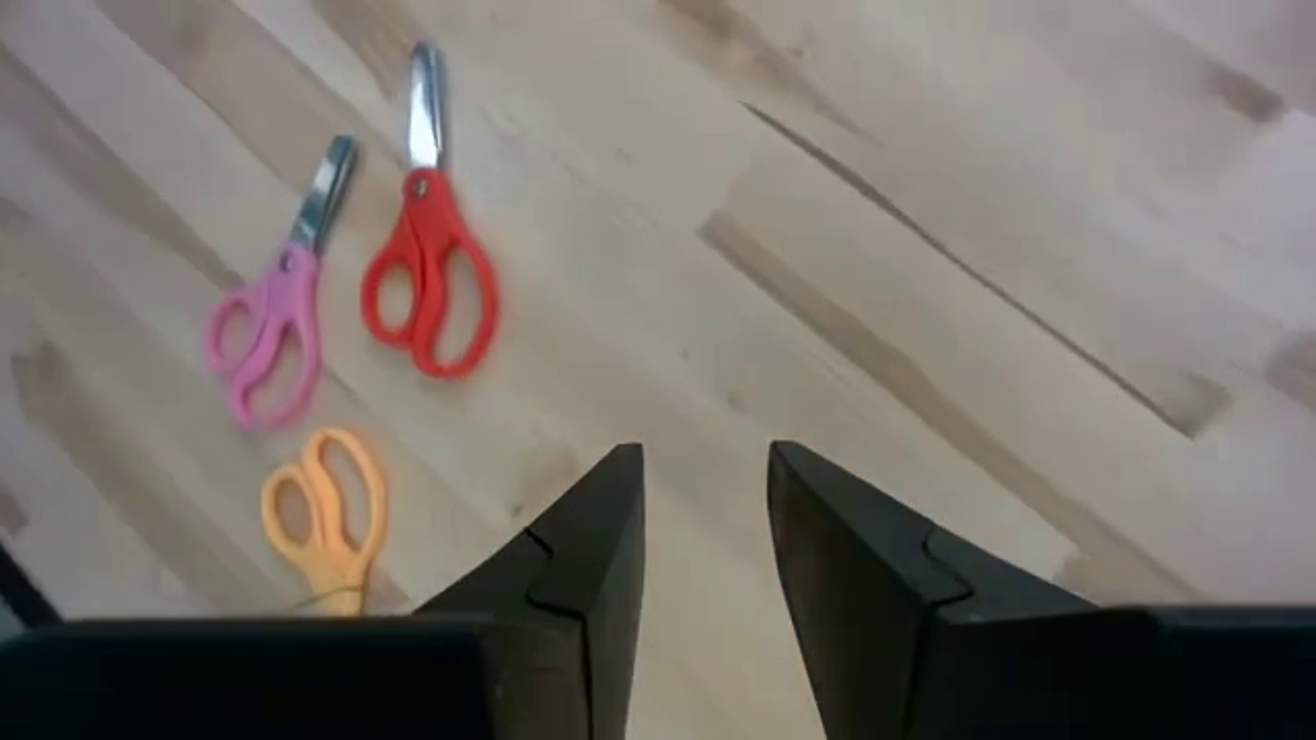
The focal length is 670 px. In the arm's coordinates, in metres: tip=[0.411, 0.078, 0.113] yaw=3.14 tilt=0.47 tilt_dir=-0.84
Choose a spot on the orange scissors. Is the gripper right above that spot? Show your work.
Orange scissors: at (325, 558)
Where the gripper would land: (803, 415)
Error right in the picture ≈ -0.184 m
Error up in the picture ≈ -0.061 m
Picture right, in the arm's axes = (cos(yaw), sin(yaw)) = (cos(3.14), sin(3.14)) = (-1.000, 0.002)
Picture up, in the arm's axes = (-sin(yaw), cos(yaw)) = (-0.002, -1.000)
Move = error right × picture right + error up × picture up = -0.184 × (-1.000, 0.002) + (-0.061) × (-0.002, -1.000) = (0.184, 0.061) m
Goal = tip + move = (0.411, 0.078) + (0.184, 0.061) = (0.595, 0.139) m
Distance to move = √(0.184² + 0.061²) = 0.194 m
Lined up (within 0.02 m)? 0.194 ≥ 0.02, so no
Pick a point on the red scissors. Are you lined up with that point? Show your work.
Red scissors: at (432, 235)
Where the gripper would land: (803, 415)
Error right in the picture ≈ -0.133 m
Error up in the picture ≈ 0.064 m
Picture right, in the arm's axes = (cos(yaw), sin(yaw)) = (cos(3.14), sin(3.14)) = (-1.000, 0.002)
Picture up, in the arm's axes = (-sin(yaw), cos(yaw)) = (-0.002, -1.000)
Move = error right × picture right + error up × picture up = -0.133 × (-1.000, 0.002) + 0.064 × (-0.002, -1.000) = (0.133, -0.064) m
Goal = tip + move = (0.411, 0.078) + (0.133, -0.064) = (0.544, 0.014) m
Distance to move = √(0.133² + (-0.064)²) = 0.148 m
Lined up (within 0.02 m)? 0.148 ≥ 0.02, so no
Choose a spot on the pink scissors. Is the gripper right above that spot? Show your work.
Pink scissors: at (276, 299)
Where the gripper would land: (803, 415)
Error right in the picture ≈ -0.205 m
Error up in the picture ≈ 0.043 m
Picture right, in the arm's axes = (cos(yaw), sin(yaw)) = (cos(3.14), sin(3.14)) = (-1.000, 0.002)
Picture up, in the arm's axes = (-sin(yaw), cos(yaw)) = (-0.002, -1.000)
Move = error right × picture right + error up × picture up = -0.205 × (-1.000, 0.002) + 0.043 × (-0.002, -1.000) = (0.205, -0.043) m
Goal = tip + move = (0.411, 0.078) + (0.205, -0.043) = (0.616, 0.035) m
Distance to move = √(0.205² + (-0.043)²) = 0.209 m
Lined up (within 0.02 m)? 0.209 ≥ 0.02, so no
